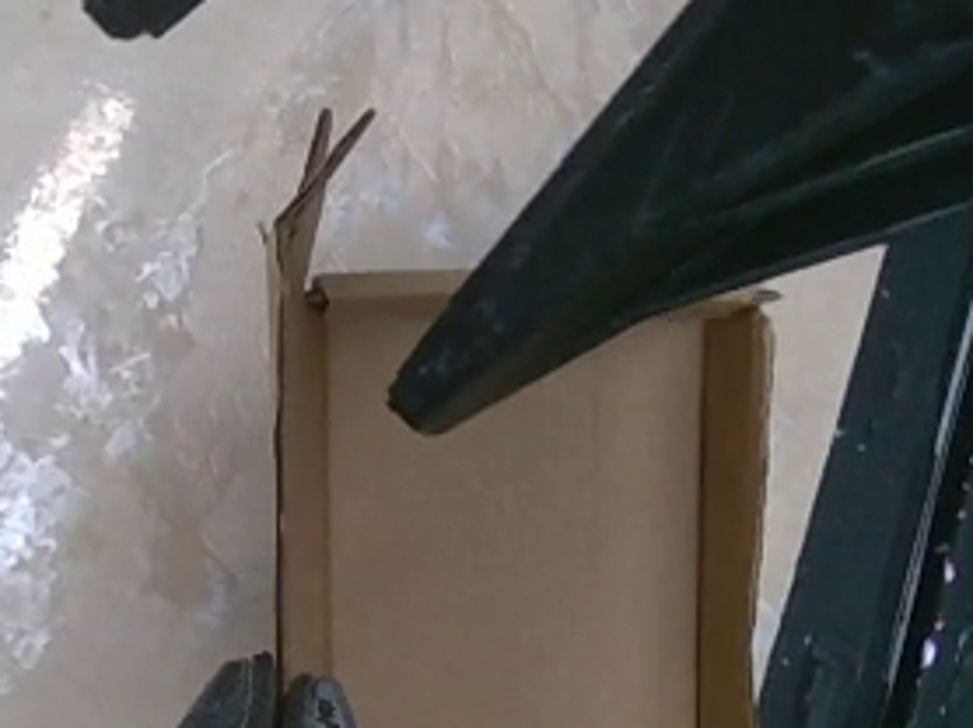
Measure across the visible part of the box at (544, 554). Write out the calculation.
Actual span ≈ 9.1 cm
Edges: (281, 554), (757, 554)
Span in the image = 757 − 281 = 476 px
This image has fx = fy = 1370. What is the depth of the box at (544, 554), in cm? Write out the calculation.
Depth = focal length × actual span / span in the image = 1370 × 9.1 / 476 = 26.2 cm
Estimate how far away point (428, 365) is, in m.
0.142
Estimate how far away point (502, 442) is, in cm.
27.2
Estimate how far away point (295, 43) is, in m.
0.357
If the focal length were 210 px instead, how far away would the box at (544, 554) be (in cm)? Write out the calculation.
Depth = focal length × actual span / span in the image = 210 × 9.1 / 476 = 4.0 cm
